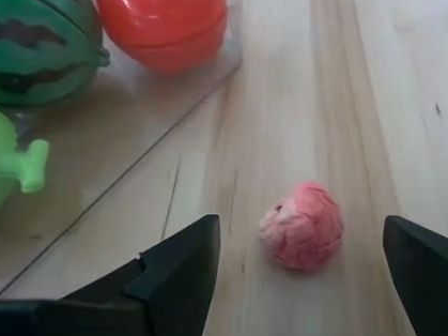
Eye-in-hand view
In this wrist-cam shot, is the melon on the left or the right side of the fingers?
left

I want to touch the pink ball. How should I move, in my own frame?
left by 0.1 cm / up by 0.1 cm / forward by 0.1 cm

What is the remaining forward travel for the fingers to reach the melon?
approx. 2.0 cm

